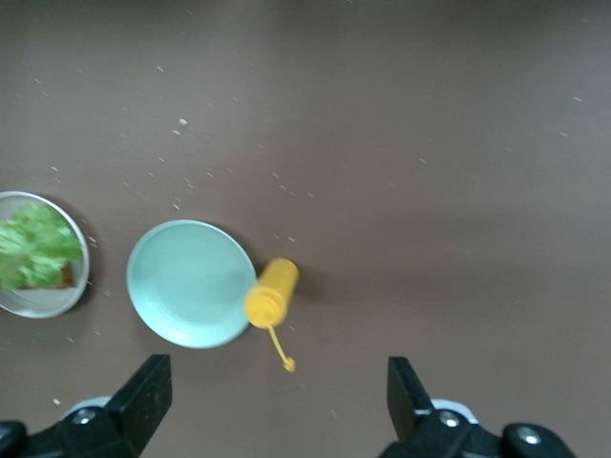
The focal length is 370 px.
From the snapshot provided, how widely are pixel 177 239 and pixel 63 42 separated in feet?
1.045

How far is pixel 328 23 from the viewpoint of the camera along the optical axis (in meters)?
0.484

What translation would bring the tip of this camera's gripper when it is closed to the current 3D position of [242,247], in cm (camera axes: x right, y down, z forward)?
(-8.4, -3.5, 36.6)

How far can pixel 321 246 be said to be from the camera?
54.4 cm

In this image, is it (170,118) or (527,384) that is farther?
(527,384)

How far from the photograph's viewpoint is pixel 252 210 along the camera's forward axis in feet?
1.779

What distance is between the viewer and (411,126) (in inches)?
19.71

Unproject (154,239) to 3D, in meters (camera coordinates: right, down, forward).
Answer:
(-0.227, 0.012, 0.543)

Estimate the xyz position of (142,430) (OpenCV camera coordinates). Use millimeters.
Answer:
(-55, 67, 123)

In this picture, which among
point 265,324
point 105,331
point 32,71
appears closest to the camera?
point 265,324

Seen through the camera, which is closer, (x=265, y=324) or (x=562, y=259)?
(x=265, y=324)

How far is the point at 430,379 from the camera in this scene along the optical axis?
22.50 inches

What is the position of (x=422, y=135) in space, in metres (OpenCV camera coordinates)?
(0.156, -0.130, 0.502)

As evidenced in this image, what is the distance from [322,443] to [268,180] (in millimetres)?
441

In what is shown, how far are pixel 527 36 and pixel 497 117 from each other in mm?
103

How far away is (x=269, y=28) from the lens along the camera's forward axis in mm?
491

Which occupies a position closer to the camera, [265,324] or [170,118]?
[265,324]

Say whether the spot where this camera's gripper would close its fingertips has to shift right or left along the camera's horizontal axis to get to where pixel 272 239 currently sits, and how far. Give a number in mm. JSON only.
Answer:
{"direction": "left", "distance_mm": 42}

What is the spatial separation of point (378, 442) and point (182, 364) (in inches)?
13.60

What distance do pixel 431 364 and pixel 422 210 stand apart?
0.788 ft

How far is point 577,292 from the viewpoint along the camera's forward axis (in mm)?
527

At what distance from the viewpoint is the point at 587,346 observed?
1.774 feet

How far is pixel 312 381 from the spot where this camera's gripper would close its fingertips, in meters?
0.463

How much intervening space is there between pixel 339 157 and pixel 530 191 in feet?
0.875

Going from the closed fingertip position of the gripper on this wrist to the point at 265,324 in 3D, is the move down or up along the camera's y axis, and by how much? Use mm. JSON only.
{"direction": "down", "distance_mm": 46}

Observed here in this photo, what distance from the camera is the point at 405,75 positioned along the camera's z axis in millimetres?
489

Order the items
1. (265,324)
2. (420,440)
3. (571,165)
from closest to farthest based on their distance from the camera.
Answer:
(420,440), (265,324), (571,165)
